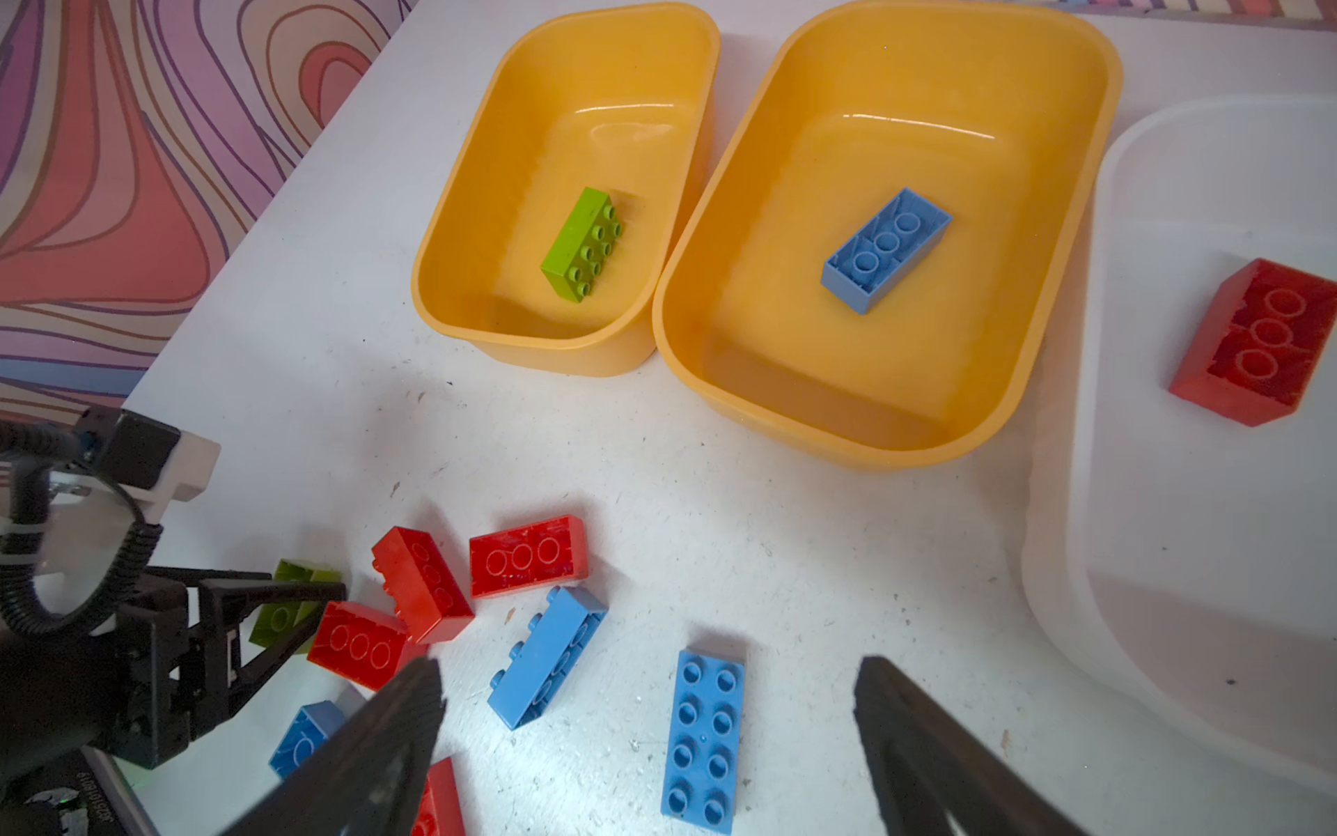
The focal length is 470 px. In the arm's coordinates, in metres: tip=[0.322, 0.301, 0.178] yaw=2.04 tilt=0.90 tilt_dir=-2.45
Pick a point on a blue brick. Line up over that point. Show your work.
Blue brick: pixel (707, 692)
Going straight down, the gripper lands at: (723, 646)
Offset right in the image: about -0.007 m
Offset up in the image: about -0.018 m
Image right, in the arm's axes = (cos(yaw), sin(yaw)) = (cos(2.04), sin(2.04)) = (-0.452, 0.892)
Image up, in the arm's axes = (-sin(yaw), cos(yaw)) = (-0.892, -0.452)
Move = offset right * image right + offset up * image up = -0.007 * (-0.452, 0.892) + (-0.018) * (-0.892, -0.452) = (0.019, 0.002) m
Goal = tip + move = (0.322, 0.301) + (0.019, 0.002) = (0.341, 0.303) m
Length of the move = sqrt(0.019^2 + 0.002^2) = 0.019 m
Lined up already (within 0.02 m)? 0.019 < 0.02, so yes
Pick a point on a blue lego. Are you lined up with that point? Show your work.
Blue lego: pixel (874, 259)
Going straight down, the gripper lands at: (723, 646)
Offset right in the image: about 0.099 m
Offset up in the image: about 0.182 m
Image right, in the arm's axes = (cos(yaw), sin(yaw)) = (cos(2.04), sin(2.04)) = (-0.452, 0.892)
Image up, in the arm's axes = (-sin(yaw), cos(yaw)) = (-0.892, -0.452)
Move = offset right * image right + offset up * image up = 0.099 * (-0.452, 0.892) + 0.182 * (-0.892, -0.452) = (-0.207, 0.006) m
Goal = tip + move = (0.322, 0.301) + (-0.207, 0.006) = (0.115, 0.307) m
Length of the move = sqrt((-0.207)^2 + 0.006^2) = 0.207 m
Lined up (within 0.02 m)? 0.207 >= 0.02, so no
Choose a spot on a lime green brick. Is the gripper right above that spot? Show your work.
Lime green brick: pixel (573, 265)
Going straight down, the gripper lands at: (723, 646)
Offset right in the image: about -0.078 m
Offset up in the image: about 0.211 m
Image right, in the arm's axes = (cos(yaw), sin(yaw)) = (cos(2.04), sin(2.04)) = (-0.452, 0.892)
Image up, in the arm's axes = (-sin(yaw), cos(yaw)) = (-0.892, -0.452)
Move = offset right * image right + offset up * image up = -0.078 * (-0.452, 0.892) + 0.211 * (-0.892, -0.452) = (-0.153, -0.165) m
Goal = tip + move = (0.322, 0.301) + (-0.153, -0.165) = (0.169, 0.136) m
Length of the move = sqrt((-0.153)^2 + (-0.165)^2) = 0.225 m
Lined up (within 0.02 m)? 0.225 >= 0.02, so no
